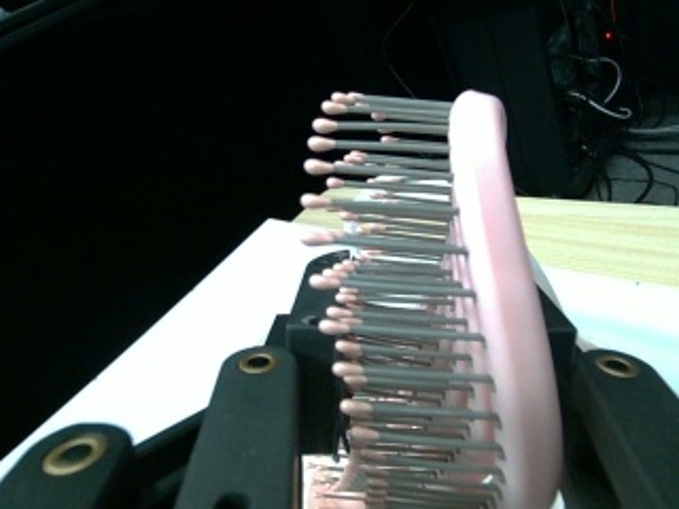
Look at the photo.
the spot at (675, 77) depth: 135 centimeters.
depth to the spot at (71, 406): 43 centimeters.
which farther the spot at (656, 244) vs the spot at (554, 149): The spot at (554, 149).
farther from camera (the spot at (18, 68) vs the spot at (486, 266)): The spot at (18, 68).
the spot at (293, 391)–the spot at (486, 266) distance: 3 centimeters.
